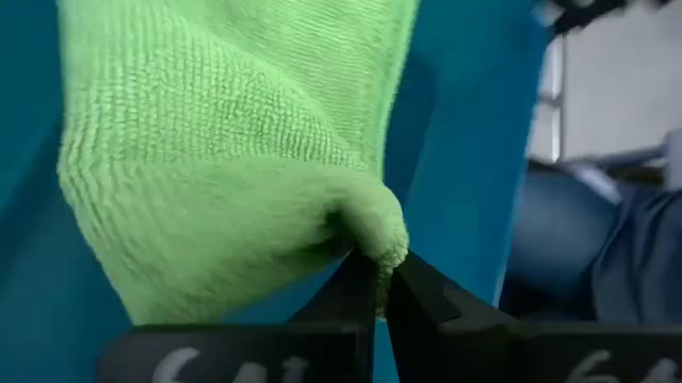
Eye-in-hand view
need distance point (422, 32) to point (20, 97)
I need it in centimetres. Roughly 19.9 centimetres.
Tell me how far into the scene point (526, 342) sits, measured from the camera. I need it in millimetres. Roughly 35 millimetres.
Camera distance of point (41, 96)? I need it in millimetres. Roughly 123 millimetres.
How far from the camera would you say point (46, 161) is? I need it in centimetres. Roughly 12.3 centimetres.
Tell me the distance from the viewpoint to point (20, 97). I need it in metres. Roughly 0.121 metres.
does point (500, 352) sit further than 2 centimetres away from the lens Yes.
